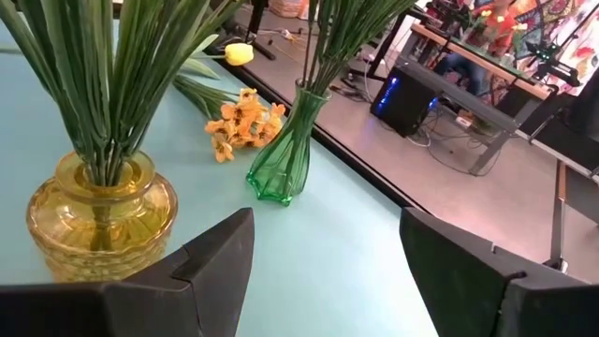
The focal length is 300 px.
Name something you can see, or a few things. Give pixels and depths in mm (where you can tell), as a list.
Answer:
- green glass vase [279, 164]
- loose orange-yellow sprig [241, 122]: 361 mm
- yellow glass vase [98, 220]

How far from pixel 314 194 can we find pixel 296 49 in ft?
11.116

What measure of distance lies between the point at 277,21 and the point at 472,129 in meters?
2.659

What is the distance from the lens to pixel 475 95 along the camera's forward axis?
267.2cm

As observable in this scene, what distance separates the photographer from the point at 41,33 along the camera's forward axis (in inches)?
4.40

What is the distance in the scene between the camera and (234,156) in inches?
14.29

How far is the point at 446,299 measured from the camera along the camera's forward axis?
78 millimetres

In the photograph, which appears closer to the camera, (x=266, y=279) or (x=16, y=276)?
(x=16, y=276)

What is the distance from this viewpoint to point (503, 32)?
2600 mm

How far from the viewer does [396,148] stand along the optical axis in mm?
2532

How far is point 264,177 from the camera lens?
0.308 metres

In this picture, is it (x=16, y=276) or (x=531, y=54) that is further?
(x=531, y=54)

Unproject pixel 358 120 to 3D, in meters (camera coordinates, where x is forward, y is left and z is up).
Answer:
(2.725, -0.476, 0.437)

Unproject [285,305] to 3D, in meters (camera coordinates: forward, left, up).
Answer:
(0.247, 0.016, -0.111)

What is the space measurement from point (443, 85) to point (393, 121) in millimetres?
526

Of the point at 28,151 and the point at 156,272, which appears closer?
the point at 156,272

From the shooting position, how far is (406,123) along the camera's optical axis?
285.7cm

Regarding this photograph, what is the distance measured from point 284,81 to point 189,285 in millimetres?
2789
